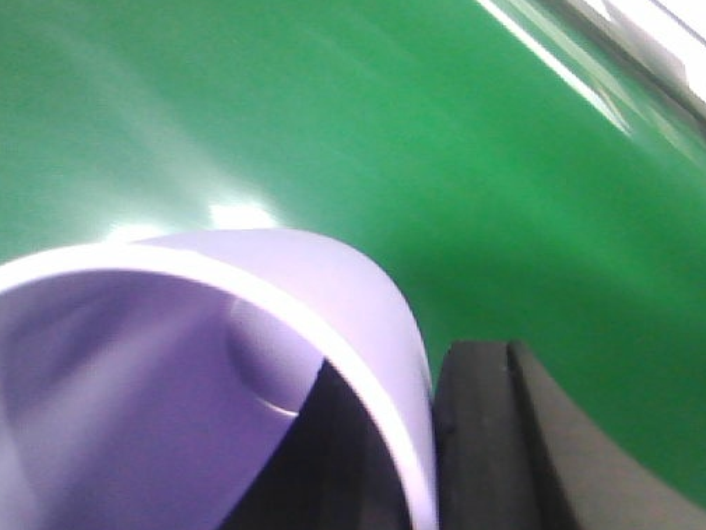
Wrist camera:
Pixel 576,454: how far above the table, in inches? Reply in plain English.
It's 6.6 in up.
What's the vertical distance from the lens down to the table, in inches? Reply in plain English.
It's 9.9 in up.
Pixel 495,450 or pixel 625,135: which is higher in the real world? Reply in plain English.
It's pixel 495,450.
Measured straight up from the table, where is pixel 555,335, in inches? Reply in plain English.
Its height is 0.0 in.
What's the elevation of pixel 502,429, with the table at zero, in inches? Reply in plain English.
Its height is 6.2 in.
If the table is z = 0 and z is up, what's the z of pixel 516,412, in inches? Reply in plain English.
Its height is 6.0 in.
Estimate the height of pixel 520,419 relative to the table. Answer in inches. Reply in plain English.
It's 6.1 in up.
